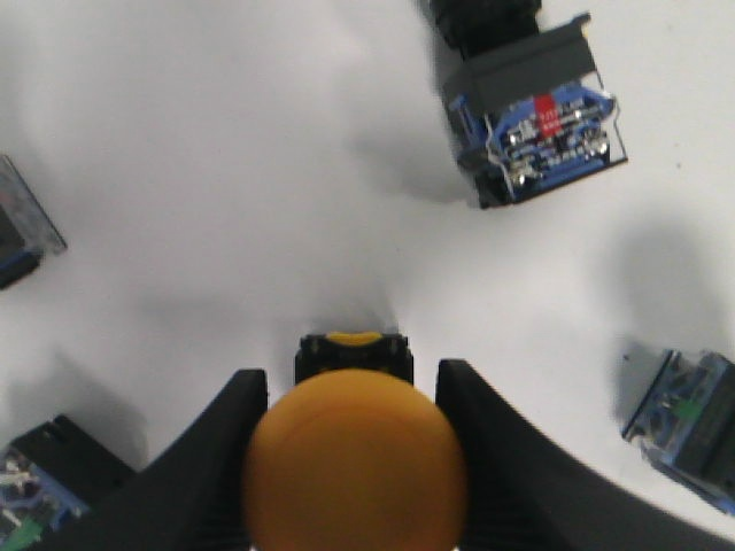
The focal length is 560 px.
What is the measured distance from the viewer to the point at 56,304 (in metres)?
0.170

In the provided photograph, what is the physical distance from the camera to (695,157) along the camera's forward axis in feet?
0.622

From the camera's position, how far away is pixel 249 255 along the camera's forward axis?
0.581 ft

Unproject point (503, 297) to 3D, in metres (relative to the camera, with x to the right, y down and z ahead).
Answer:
(0.044, 0.016, 0.184)

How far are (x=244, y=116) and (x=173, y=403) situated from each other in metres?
0.091

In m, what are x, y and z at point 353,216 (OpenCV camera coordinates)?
(-0.005, -0.011, 0.180)

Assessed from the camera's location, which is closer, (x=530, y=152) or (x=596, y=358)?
(x=530, y=152)

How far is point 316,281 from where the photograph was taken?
179mm

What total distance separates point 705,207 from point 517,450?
152 mm

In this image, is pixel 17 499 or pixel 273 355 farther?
pixel 273 355

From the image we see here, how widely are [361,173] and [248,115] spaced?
0.040m

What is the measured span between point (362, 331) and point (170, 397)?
6.2 centimetres

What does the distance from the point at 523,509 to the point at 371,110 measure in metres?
0.138

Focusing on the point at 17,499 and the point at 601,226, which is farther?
the point at 601,226

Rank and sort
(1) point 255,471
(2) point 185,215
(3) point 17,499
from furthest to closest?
1. (2) point 185,215
2. (3) point 17,499
3. (1) point 255,471

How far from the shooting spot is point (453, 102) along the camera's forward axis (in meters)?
0.172

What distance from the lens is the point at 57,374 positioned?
0.169 m

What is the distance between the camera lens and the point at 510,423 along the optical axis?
84mm

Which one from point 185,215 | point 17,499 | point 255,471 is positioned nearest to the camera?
point 255,471

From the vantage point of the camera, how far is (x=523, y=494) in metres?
0.067

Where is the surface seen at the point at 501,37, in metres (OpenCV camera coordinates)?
(0.037, -0.059, 0.157)

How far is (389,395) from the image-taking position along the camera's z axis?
89mm

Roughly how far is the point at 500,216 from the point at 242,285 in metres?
0.086
